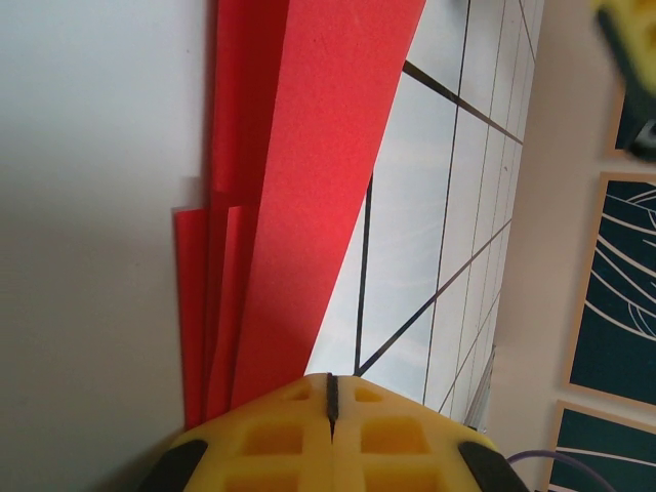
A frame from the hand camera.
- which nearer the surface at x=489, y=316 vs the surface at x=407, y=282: surface at x=407, y=282
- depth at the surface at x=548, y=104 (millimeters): 556
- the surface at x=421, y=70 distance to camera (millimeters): 144
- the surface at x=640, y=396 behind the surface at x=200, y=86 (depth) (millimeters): 520
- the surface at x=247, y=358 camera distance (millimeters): 75
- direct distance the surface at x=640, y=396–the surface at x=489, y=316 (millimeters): 305
